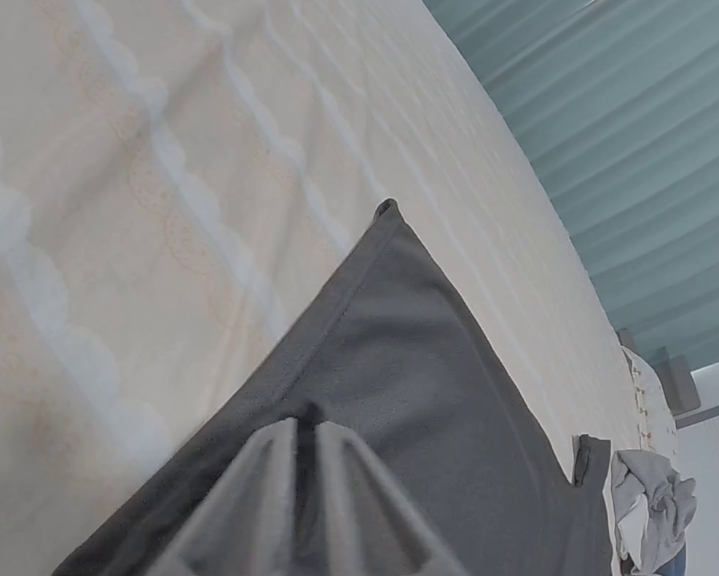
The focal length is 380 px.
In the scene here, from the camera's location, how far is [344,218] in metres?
0.233

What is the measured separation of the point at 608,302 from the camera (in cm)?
154.4

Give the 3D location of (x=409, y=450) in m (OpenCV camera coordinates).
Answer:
(0.026, 0.083, 0.190)

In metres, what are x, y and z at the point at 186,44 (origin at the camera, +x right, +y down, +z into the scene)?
(-0.094, -0.135, 0.169)

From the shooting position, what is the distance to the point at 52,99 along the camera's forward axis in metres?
0.105

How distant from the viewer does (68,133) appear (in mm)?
109

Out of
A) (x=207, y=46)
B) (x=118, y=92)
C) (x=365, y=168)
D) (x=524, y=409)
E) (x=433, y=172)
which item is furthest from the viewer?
(x=433, y=172)

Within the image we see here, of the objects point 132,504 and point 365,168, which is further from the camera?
point 365,168

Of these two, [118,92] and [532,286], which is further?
[532,286]

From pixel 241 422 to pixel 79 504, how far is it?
61 mm

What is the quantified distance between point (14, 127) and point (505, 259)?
488 mm

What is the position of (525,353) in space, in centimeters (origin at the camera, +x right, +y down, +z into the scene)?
(18.1, 7.4, 40.4)

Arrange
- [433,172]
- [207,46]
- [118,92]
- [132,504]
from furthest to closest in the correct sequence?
[433,172] → [207,46] → [118,92] → [132,504]

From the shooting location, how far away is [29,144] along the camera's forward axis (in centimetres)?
9.6

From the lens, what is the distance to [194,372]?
0.128m

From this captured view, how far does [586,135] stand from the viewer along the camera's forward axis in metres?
1.282

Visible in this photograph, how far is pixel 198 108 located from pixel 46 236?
0.105 metres

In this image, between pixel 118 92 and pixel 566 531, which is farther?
pixel 566 531

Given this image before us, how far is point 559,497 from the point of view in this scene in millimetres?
336

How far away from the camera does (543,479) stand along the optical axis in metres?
0.316

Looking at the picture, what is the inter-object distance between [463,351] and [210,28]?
278 mm

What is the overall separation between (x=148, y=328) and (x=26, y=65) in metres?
0.119

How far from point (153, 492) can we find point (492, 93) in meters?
1.633
